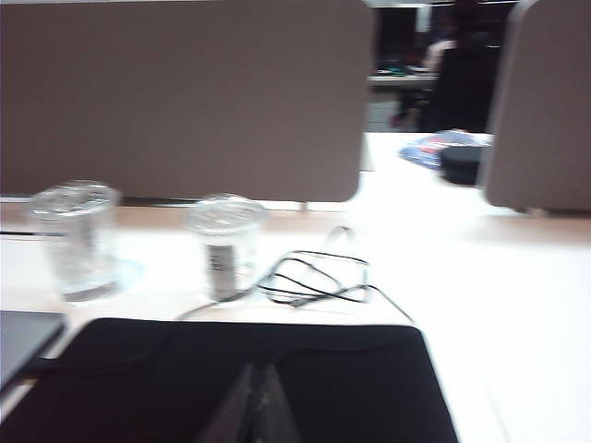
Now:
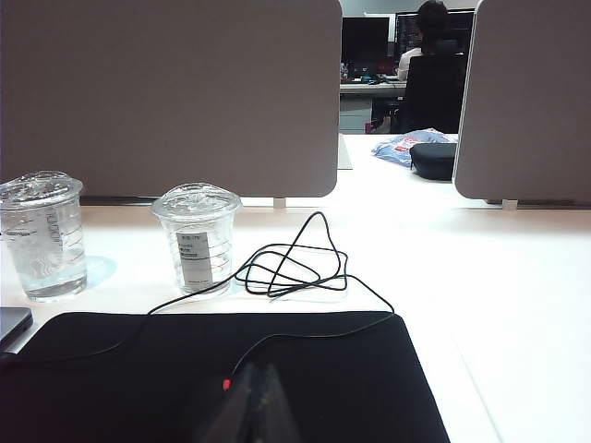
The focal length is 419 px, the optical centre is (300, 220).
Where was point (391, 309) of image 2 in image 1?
[412, 323]
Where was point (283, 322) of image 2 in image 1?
[304, 334]
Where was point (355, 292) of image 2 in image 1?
[377, 304]
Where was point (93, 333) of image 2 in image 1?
[124, 339]
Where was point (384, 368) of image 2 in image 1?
[404, 387]
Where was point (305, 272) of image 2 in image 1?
[327, 281]
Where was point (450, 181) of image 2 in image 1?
[477, 186]
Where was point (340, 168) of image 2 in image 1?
[363, 169]
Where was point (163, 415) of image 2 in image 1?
[190, 426]
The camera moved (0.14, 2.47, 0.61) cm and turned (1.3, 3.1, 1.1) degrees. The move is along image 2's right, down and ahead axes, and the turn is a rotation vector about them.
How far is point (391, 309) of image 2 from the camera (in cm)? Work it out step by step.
Same point in image 1: (412, 323)
Lens distortion: small
Corrected for the turn = (412, 323) rotated by (-1.3, -3.1, -1.1) degrees = (391, 330)
Shift in y = 330 - 309 = 21 px
Pixels from centre = 330 - 220 = 110 px
Depth = (focal length × move down - pixels from centre × move ahead) / shift = (419 × 2.47 - 110 × 0.61) / 21 = (1034.93 - 67.1) / 21 = 967.83 / 21 = 46.1 cm
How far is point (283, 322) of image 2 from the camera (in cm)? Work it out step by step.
Same point in image 1: (304, 334)
Lens distortion: small
Corrected for the turn = (304, 334) rotated by (-1.3, -3.1, -1.1) degrees = (284, 344)
Shift in y = 344 - 322 = 22 px
Pixels from centre = 344 - 220 = 124 px
Depth = (focal length × move down - pixels from centre × move ahead) / shift = (419 × 2.47 - 124 × 0.61) / 22 = (1034.93 - 75.64) / 22 = 959.29 / 22 = 43.6 cm
